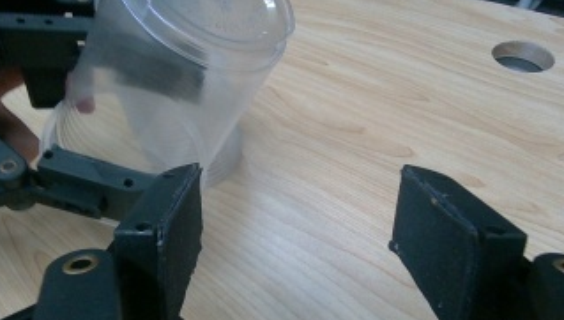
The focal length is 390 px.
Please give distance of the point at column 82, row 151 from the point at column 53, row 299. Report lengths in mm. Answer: 92 mm
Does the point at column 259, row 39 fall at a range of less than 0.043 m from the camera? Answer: no
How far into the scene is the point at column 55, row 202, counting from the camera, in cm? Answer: 12.2 cm
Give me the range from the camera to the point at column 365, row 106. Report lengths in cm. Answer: 32.7 cm
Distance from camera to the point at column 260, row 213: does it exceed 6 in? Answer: yes
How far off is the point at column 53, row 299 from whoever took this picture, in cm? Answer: 5.6 cm
